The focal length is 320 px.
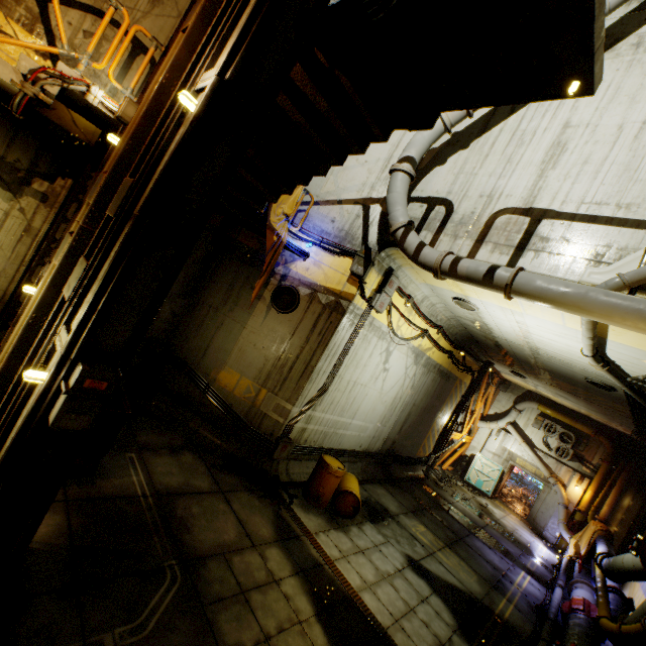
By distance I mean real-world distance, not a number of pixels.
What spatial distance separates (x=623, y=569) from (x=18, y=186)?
1514 centimetres

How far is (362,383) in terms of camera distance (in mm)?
10680

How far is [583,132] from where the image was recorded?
21.5ft

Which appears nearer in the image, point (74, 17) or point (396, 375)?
point (74, 17)

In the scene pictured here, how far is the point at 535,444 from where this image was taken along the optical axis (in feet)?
65.1

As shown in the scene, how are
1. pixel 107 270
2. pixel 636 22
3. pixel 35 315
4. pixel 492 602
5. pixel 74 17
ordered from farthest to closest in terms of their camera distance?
pixel 492 602, pixel 636 22, pixel 74 17, pixel 35 315, pixel 107 270

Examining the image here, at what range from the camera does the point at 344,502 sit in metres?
8.93

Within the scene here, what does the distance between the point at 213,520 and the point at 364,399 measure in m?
6.09

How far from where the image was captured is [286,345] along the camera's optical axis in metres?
9.04

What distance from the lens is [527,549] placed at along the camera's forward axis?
47.7ft

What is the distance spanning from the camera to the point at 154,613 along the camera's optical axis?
4289 millimetres

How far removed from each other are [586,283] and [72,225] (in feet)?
28.3

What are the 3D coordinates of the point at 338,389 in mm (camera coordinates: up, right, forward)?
(-2032, 481, 9930)

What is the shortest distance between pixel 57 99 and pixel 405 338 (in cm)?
1077

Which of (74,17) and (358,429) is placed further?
(358,429)

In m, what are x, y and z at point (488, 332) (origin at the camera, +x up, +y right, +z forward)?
(-0.36, 6.21, 12.16)

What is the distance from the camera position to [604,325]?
6523 millimetres

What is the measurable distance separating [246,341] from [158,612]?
5900 millimetres

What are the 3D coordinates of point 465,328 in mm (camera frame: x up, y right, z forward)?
(-232, 5966, 13492)

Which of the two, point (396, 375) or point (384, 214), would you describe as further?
point (396, 375)

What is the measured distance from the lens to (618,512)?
16.2m

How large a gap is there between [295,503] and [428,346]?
24.8 ft

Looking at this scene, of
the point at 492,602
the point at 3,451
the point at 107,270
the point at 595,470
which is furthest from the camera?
the point at 595,470
